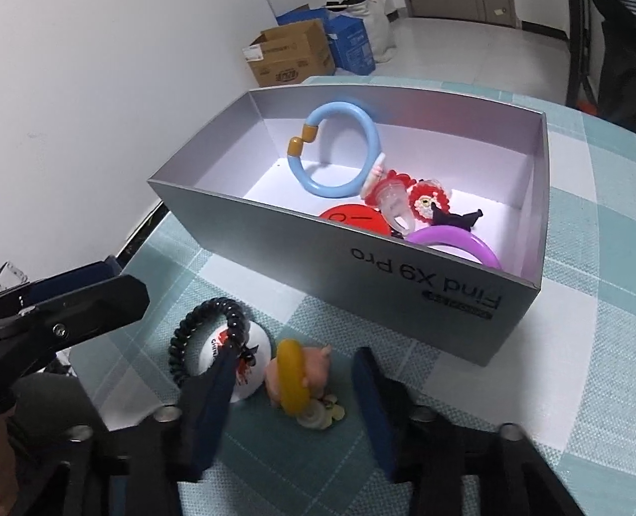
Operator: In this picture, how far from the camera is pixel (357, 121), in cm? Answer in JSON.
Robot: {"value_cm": 16.1}
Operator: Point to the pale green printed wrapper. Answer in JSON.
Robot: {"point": null}
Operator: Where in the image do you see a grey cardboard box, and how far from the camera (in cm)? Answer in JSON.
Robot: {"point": [337, 277], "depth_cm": 11.8}
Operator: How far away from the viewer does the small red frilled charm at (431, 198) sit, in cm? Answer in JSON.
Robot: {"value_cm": 14.7}
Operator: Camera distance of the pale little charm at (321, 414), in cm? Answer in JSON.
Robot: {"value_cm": 10.7}
